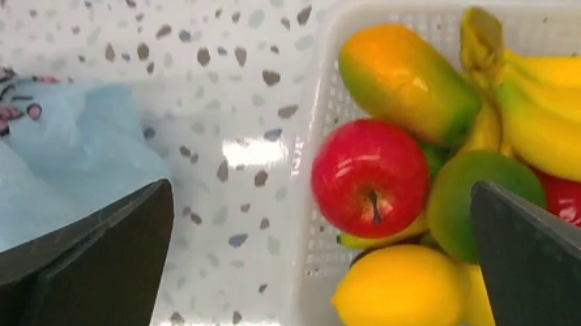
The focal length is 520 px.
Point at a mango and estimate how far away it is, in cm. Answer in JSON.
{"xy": [406, 82], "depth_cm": 34.2}
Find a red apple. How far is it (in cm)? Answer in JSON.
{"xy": [368, 176], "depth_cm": 32.2}
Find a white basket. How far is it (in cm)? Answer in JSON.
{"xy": [312, 254], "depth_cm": 37.0}
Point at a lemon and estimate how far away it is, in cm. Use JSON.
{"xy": [400, 296], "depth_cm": 32.0}
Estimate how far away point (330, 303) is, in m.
0.376
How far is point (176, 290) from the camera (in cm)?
48.4
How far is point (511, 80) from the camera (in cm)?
33.9
